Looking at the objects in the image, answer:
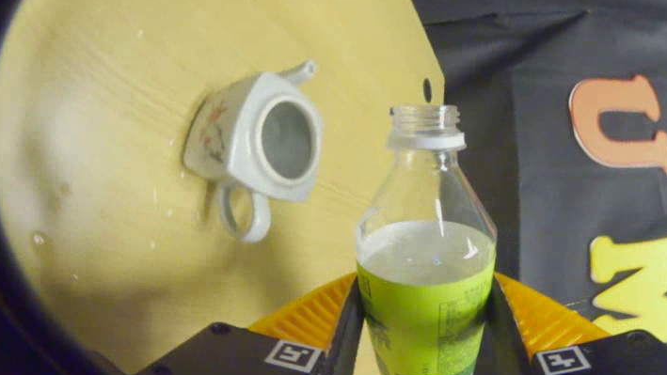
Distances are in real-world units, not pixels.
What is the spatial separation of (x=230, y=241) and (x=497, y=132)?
66.4 cm

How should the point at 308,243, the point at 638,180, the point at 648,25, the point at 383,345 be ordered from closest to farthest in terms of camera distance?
the point at 383,345
the point at 308,243
the point at 638,180
the point at 648,25

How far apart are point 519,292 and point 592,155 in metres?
0.667

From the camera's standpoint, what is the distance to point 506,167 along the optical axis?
1.979 feet

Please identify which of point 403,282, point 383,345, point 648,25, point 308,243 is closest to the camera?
point 403,282

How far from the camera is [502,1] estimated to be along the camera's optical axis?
72.7 centimetres

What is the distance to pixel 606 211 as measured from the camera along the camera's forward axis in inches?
17.91

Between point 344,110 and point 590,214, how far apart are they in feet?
1.855

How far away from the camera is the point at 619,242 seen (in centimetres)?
41.7

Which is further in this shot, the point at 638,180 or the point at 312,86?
the point at 638,180

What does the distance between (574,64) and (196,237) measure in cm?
98.8

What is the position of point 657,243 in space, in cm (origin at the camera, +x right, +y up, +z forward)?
(66.4, -18.7, 36.1)

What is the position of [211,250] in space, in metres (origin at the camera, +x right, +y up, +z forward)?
(-0.094, -0.054, 0.210)

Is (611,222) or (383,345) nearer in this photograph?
(383,345)

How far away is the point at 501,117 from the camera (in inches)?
25.65

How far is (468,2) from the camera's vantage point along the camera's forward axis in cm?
78.1

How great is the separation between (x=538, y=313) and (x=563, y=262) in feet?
1.831

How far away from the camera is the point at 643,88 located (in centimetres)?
47.1

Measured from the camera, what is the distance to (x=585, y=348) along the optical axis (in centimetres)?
5.3

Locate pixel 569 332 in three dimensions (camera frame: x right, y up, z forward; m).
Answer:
(0.071, -0.061, 0.068)

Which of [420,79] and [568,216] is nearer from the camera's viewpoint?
[568,216]

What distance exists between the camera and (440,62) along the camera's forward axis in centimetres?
86.8

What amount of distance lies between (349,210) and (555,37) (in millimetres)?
928
